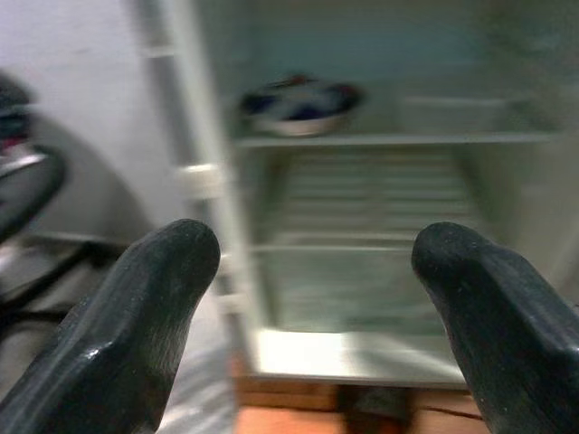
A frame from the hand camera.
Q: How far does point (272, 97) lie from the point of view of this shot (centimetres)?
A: 47.3
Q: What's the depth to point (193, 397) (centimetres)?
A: 85.4
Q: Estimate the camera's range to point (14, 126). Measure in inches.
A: 32.0
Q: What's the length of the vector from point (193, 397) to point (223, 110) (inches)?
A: 28.2
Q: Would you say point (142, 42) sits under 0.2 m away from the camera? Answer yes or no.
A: no
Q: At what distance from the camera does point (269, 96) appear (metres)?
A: 0.479
